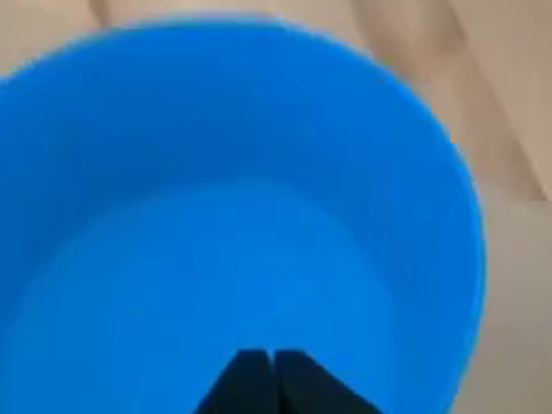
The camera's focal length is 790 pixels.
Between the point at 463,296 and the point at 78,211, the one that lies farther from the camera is the point at 78,211.
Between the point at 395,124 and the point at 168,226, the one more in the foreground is the point at 395,124.
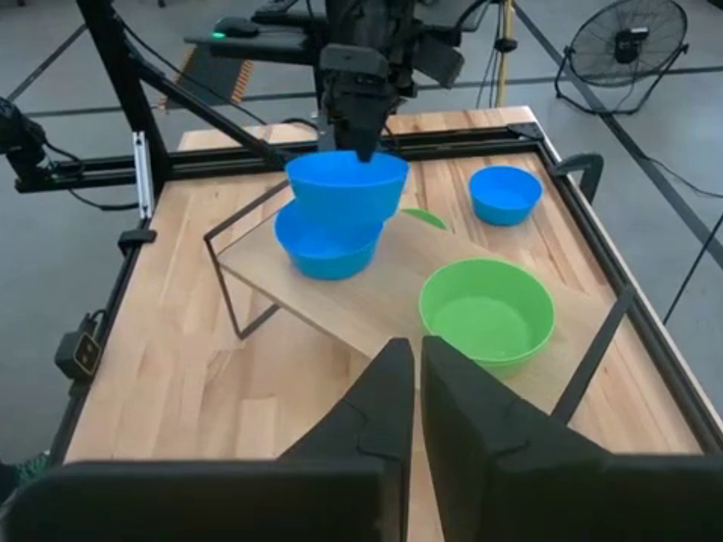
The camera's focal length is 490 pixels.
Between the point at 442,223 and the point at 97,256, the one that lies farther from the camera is the point at 97,256.
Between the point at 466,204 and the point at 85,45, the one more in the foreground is the point at 466,204.
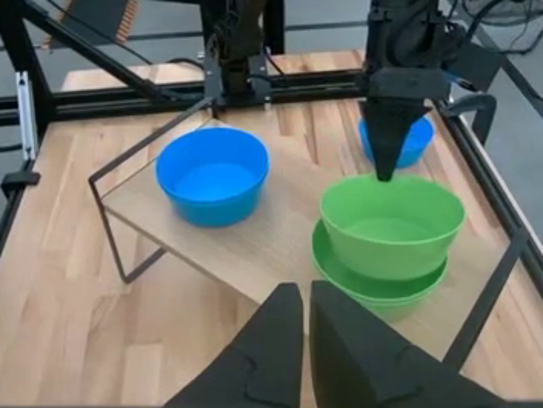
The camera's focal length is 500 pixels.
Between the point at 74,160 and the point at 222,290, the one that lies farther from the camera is the point at 74,160.
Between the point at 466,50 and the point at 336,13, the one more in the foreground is the point at 466,50.
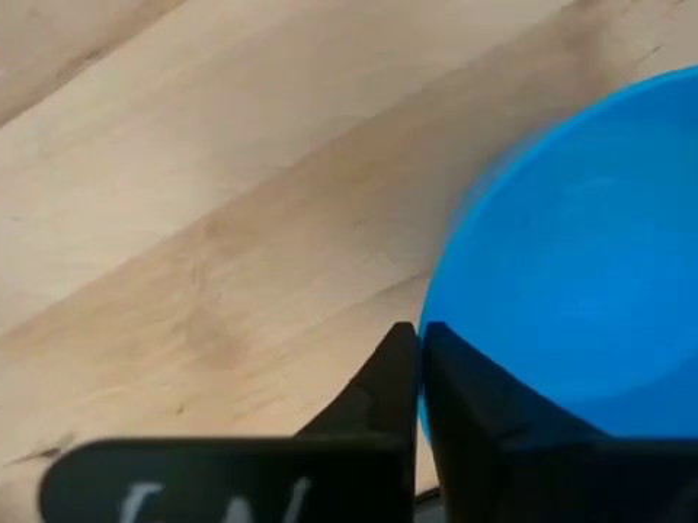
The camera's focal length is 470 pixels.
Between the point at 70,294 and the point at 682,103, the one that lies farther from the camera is the point at 70,294.
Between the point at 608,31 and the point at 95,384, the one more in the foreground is the point at 608,31.
